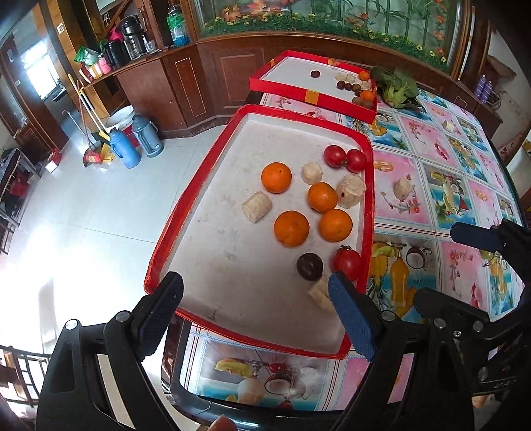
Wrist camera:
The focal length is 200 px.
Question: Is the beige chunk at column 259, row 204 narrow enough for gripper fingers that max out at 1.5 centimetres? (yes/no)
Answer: no

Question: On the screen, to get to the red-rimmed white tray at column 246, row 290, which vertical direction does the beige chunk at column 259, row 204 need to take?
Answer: down

